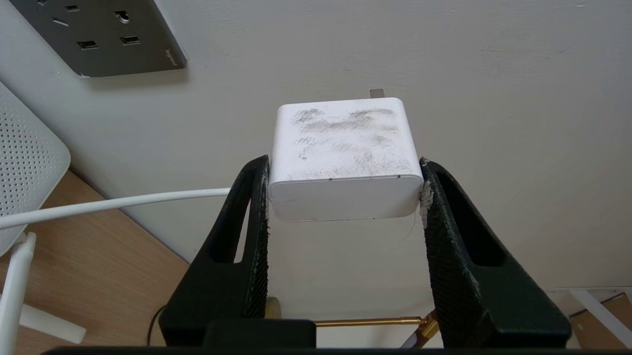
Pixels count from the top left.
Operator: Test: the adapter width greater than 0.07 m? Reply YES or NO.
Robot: NO
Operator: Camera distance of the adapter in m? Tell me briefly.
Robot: Relative to the camera, the adapter sits at a depth of 0.121 m.
